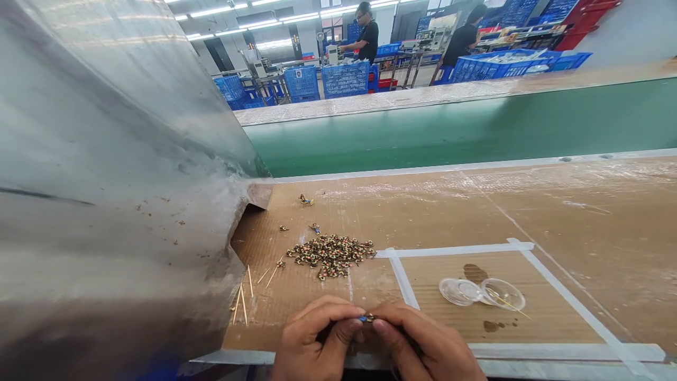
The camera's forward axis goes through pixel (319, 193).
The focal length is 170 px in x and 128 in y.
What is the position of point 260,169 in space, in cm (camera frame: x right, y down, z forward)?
(-13.1, -7.1, 37.7)

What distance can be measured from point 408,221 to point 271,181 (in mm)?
336

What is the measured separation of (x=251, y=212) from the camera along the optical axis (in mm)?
398

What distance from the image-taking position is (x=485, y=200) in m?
0.343

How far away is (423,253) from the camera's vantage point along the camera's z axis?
0.274 m

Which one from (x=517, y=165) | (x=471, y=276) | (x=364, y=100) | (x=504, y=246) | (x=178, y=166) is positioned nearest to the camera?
(x=178, y=166)

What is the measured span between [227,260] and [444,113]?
0.960m

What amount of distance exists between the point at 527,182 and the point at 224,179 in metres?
0.610

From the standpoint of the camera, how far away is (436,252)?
27.3 centimetres

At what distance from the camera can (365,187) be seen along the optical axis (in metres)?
0.408

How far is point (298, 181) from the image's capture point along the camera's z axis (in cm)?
46.5

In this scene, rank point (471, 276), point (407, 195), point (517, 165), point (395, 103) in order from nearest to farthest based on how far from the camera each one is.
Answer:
point (471, 276)
point (407, 195)
point (517, 165)
point (395, 103)

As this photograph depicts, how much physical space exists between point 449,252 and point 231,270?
0.345 meters

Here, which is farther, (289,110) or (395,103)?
(289,110)

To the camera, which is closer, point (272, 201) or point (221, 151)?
point (221, 151)

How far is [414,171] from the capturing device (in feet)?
1.391

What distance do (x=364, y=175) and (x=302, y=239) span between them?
0.259 m

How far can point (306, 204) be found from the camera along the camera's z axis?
387mm

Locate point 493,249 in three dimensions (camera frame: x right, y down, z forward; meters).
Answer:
(0.277, 0.116, 0.267)

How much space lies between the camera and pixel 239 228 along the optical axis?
0.368 metres

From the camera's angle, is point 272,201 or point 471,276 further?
point 272,201

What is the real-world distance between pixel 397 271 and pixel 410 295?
3.9 cm

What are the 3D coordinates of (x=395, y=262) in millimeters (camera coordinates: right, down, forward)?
(122, 145, 270)
